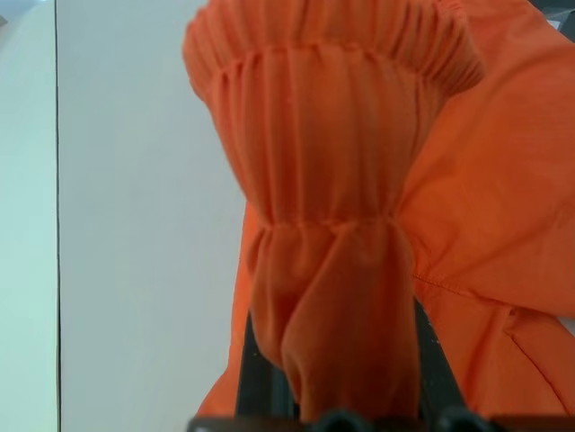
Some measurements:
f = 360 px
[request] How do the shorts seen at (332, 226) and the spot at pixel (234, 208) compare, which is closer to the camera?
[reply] shorts seen at (332, 226)
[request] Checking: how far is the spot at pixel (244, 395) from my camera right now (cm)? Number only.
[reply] 6.4
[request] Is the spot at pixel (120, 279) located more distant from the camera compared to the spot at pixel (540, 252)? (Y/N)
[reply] Y
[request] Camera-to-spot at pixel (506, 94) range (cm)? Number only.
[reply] 21.8
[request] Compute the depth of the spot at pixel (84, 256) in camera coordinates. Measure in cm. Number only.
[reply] 30.6
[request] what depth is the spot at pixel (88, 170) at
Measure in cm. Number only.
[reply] 35.7
